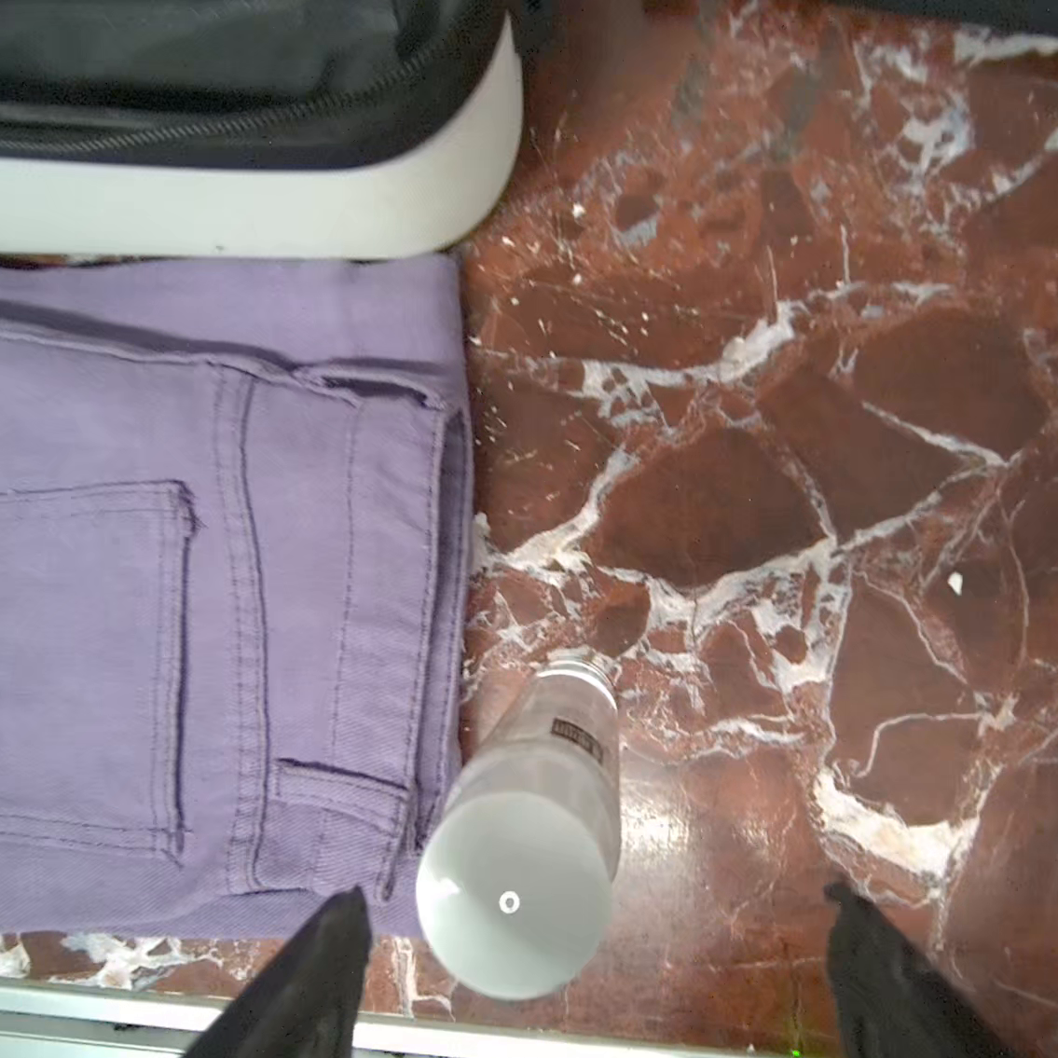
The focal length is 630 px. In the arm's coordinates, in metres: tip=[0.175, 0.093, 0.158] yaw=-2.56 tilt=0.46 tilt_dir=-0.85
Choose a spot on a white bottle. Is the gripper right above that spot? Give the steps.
White bottle: pixel (521, 852)
Going straight down, the gripper lands at: (588, 865)
Gap right in the image: about -0.013 m
Gap up in the image: about 0.002 m
Image right, in the arm's axes = (cos(yaw), sin(yaw)) = (cos(-2.56), sin(-2.56)) = (-0.836, -0.549)
Image up, in the arm's axes = (-sin(yaw), cos(yaw)) = (0.549, -0.836)
Move = gap right * image right + gap up * image up = -0.013 * (-0.836, -0.549) + 0.002 * (0.549, -0.836) = (0.012, 0.005) m
Goal = tip + move = (0.175, 0.093) + (0.012, 0.005) = (0.187, 0.098) m
Length of the move = sqrt(0.012^2 + 0.005^2) = 0.013 m
Lined up (within 0.02 m)? 0.013 < 0.02, so yes
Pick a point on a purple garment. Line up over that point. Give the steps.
Purple garment: pixel (92, 502)
Going straight down, the gripper lands at: (588, 865)
Gap right in the image: about -0.187 m
Gap up in the image: about 0.072 m
Image right, in the arm's axes = (cos(yaw), sin(yaw)) = (cos(-2.56), sin(-2.56)) = (-0.836, -0.549)
Image up, in the arm's axes = (-sin(yaw), cos(yaw)) = (0.549, -0.836)
Move = gap right * image right + gap up * image up = -0.187 * (-0.836, -0.549) + 0.072 * (0.549, -0.836) = (0.196, 0.042) m
Goal = tip + move = (0.175, 0.093) + (0.196, 0.042) = (0.371, 0.135) m
Length of the move = sqrt(0.196^2 + 0.042^2) = 0.200 m
Lined up before the move (within 0.02 m)? 0.200 >= 0.02, so no
